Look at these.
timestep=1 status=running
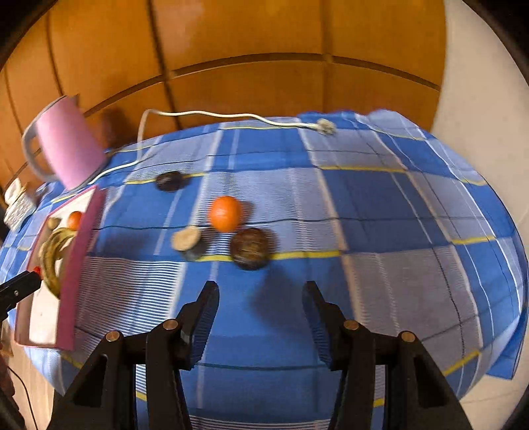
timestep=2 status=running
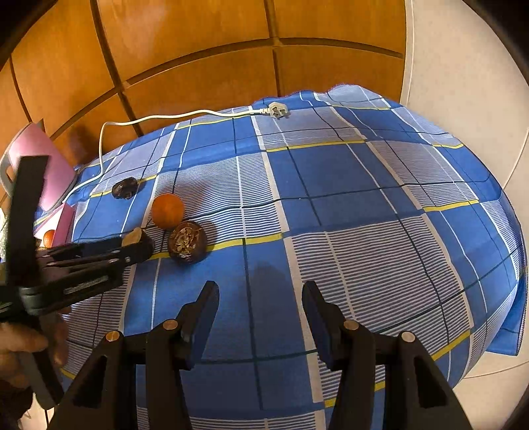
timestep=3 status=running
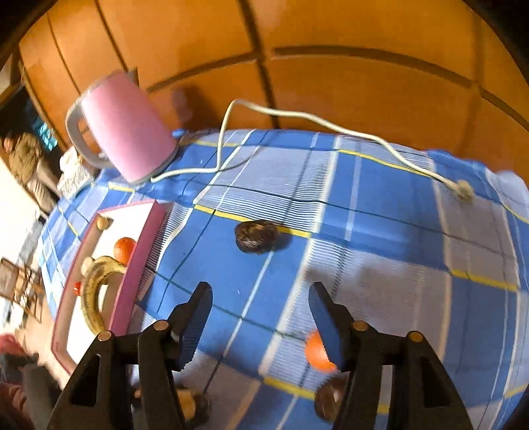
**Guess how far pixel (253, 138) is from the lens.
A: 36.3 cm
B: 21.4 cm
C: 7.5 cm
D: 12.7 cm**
A

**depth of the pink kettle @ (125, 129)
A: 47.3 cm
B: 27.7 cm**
B

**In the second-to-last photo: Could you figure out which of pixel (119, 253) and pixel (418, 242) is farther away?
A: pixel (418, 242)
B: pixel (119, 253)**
A

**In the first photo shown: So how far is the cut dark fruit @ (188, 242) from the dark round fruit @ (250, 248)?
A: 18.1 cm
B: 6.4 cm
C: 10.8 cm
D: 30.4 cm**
B

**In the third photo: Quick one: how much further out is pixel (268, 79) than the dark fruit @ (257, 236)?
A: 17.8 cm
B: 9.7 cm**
B

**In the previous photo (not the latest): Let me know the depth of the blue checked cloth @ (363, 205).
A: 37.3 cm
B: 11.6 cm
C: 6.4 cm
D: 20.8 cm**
D

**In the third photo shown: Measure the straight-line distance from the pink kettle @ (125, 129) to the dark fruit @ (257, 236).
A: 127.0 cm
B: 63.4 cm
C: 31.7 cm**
C

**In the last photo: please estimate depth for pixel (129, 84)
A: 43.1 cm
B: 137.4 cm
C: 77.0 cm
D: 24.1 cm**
D

